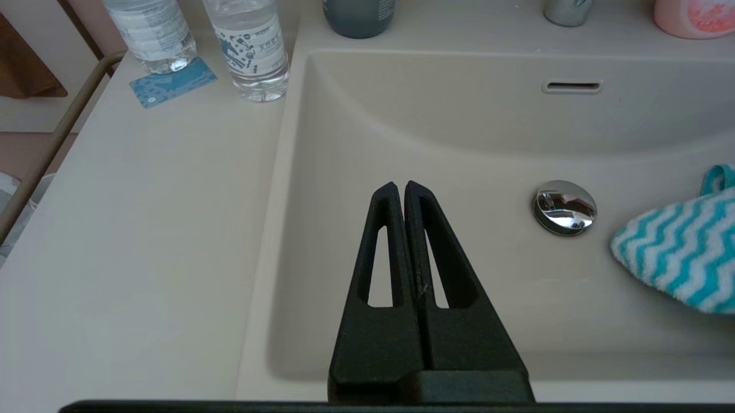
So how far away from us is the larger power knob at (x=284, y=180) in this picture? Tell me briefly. I don't see any larger power knob in this image.
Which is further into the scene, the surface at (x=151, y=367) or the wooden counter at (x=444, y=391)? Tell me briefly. No wooden counter in view, so I can't say.
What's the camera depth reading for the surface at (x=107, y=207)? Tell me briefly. It's about 34.5cm away.
